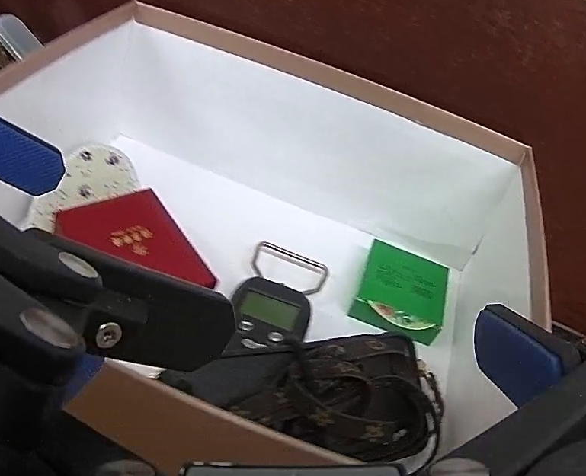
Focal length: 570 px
[request] Camera-wise, the surface at (x=73, y=273) or the surface at (x=551, y=260), which is closer? Use a full sentence.
[reply] Measured from the camera, the closer of the surface at (x=73, y=273) and the surface at (x=551, y=260) is the surface at (x=73, y=273).
[request] What's the z-distance of the surface at (x=474, y=108) from the camera? Use a full sentence.
[reply] The surface at (x=474, y=108) sits 36.5 cm from the camera.
[request] Compute the depth of the surface at (x=123, y=11) in camera coordinates. Use a full sentence.
[reply] In this image, the depth of the surface at (x=123, y=11) is roughly 36.3 cm.
